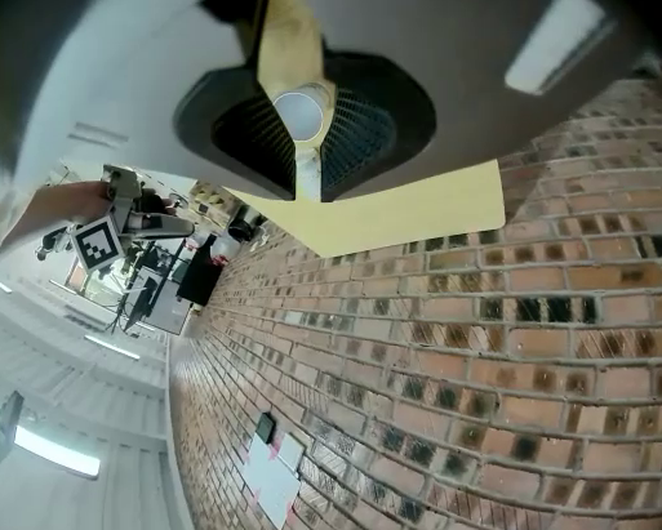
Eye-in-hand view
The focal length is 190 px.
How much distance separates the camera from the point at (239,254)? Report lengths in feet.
6.7 ft

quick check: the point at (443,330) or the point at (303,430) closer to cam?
the point at (443,330)

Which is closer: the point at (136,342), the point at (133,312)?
the point at (133,312)

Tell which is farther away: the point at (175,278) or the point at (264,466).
the point at (175,278)

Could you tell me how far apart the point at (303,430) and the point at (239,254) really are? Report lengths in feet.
6.4 ft

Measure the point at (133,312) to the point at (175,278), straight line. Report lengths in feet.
4.2 ft

